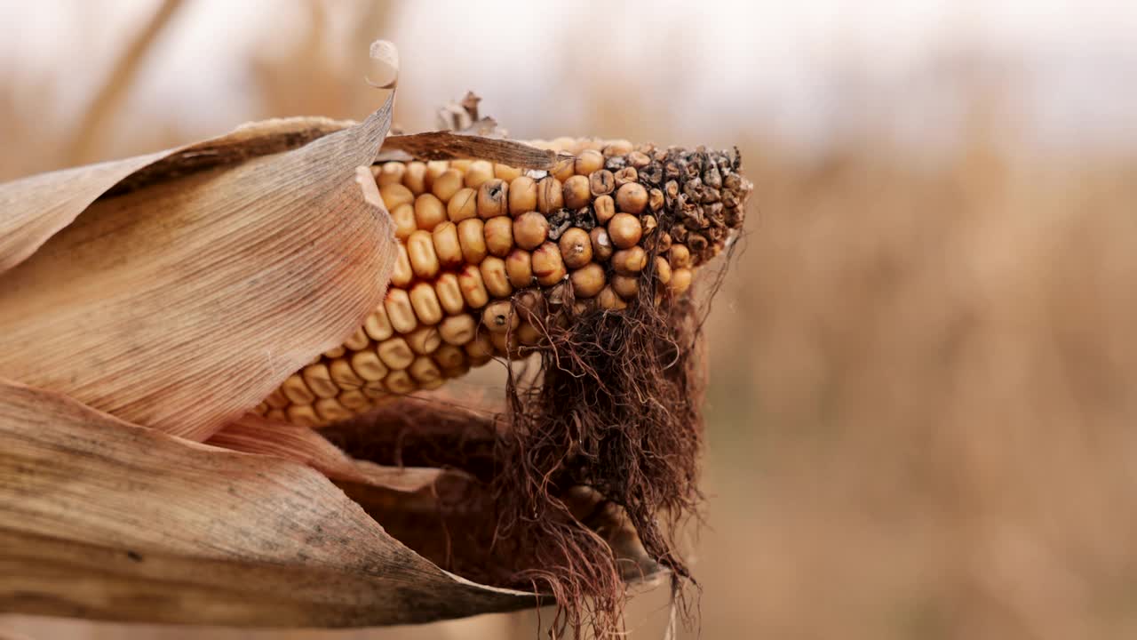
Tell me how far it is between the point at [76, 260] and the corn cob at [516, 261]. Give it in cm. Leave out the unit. 9.8
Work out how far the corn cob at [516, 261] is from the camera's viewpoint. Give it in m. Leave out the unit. 0.203
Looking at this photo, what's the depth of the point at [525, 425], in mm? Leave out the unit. 229
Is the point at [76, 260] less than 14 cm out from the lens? No.
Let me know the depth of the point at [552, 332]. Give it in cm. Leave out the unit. 20.9
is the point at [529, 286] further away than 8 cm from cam Yes.
